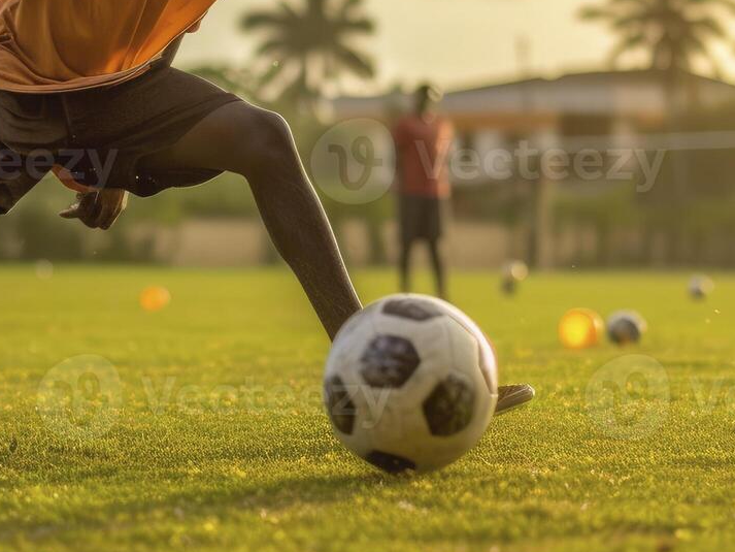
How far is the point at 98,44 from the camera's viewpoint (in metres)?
4.41

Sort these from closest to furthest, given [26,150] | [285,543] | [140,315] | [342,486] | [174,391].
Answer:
[285,543] → [342,486] → [26,150] → [174,391] → [140,315]

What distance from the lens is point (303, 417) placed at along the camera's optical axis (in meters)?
5.07

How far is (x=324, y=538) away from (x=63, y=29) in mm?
2129

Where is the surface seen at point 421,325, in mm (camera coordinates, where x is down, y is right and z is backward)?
(126, 136, -3709)

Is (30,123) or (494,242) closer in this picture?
(30,123)

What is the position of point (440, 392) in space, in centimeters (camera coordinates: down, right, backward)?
(29, 18, -360)

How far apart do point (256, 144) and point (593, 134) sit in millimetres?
57782

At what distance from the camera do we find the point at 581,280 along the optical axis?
2670cm

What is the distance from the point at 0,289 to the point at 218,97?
15.1 metres

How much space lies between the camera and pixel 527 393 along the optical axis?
4429 mm

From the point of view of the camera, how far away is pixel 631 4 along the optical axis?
189 feet

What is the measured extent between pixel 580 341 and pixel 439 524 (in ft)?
20.8

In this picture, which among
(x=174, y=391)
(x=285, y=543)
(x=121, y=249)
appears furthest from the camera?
(x=121, y=249)

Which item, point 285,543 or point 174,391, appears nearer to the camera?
point 285,543

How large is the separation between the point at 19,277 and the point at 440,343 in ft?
72.1

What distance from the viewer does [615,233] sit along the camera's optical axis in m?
36.5

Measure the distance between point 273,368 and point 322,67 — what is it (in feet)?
167

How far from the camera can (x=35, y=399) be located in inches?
226

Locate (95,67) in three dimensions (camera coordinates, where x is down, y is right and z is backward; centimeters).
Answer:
(-65, -85, -445)

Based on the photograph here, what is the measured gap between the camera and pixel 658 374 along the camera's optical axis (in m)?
7.06

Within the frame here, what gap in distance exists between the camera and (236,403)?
18.2 feet

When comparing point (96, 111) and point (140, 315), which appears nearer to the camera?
point (96, 111)
